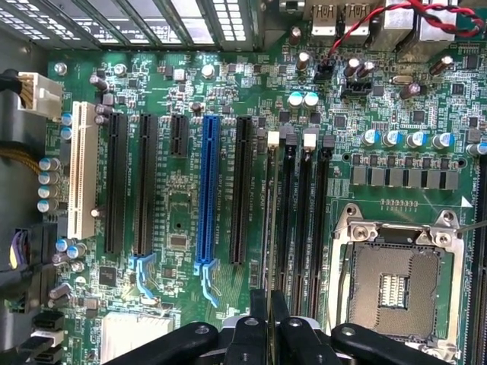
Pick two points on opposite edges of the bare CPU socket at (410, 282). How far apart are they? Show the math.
True size ~ 7.7 cm
Opposite edges: (330, 277), (460, 286)
Size in pixels = sqrt((460 - 330)**2 + (286 - 277)**2) = 130 px
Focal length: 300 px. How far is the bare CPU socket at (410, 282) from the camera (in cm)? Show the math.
Depth = focal length * true size / size in pixels = 300 * 7.7 / 130 = 17.8 cm
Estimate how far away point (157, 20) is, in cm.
15.8
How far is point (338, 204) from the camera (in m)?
0.184
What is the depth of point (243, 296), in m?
0.191
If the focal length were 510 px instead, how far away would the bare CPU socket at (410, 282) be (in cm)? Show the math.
Depth = focal length * true size / size in pixels = 510 * 7.7 / 130 = 30.2 cm
